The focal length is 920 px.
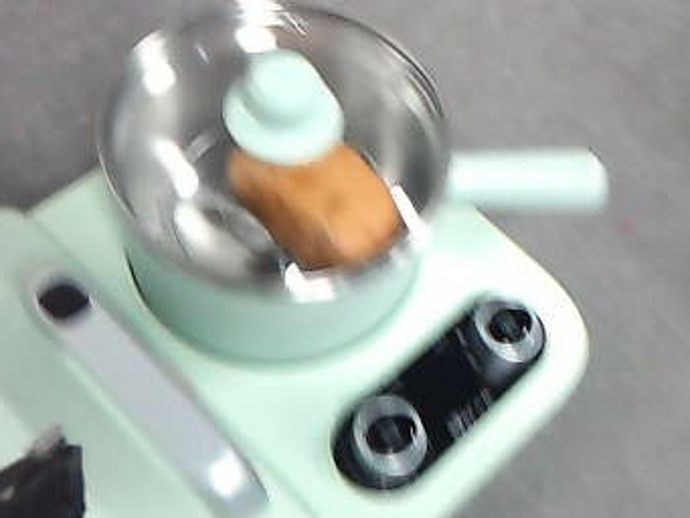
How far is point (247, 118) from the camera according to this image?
39.4 cm

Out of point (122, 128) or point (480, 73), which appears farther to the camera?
point (480, 73)

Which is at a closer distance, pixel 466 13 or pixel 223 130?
pixel 223 130

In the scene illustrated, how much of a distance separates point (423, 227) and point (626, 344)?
0.205 m

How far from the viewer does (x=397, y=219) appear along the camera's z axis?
0.412 meters

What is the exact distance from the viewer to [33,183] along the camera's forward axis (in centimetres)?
56.3

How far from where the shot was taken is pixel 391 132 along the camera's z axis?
43.9cm

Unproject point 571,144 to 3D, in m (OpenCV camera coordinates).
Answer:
(0.153, -0.077, 0.609)

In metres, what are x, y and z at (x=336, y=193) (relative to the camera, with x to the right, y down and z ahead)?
(-0.003, -0.029, 0.405)

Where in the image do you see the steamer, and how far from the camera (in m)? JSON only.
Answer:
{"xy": [268, 306], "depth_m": 0.389}

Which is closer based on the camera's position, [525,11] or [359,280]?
[359,280]

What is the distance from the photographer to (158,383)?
380 mm

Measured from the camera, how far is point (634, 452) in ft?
1.682

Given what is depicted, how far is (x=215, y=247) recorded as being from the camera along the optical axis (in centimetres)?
43.2

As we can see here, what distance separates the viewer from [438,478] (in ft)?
1.439

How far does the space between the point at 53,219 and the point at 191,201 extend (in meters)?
0.084

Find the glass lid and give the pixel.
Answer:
(286,106)

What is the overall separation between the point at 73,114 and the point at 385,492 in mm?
314

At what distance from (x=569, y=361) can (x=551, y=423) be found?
5.8 centimetres
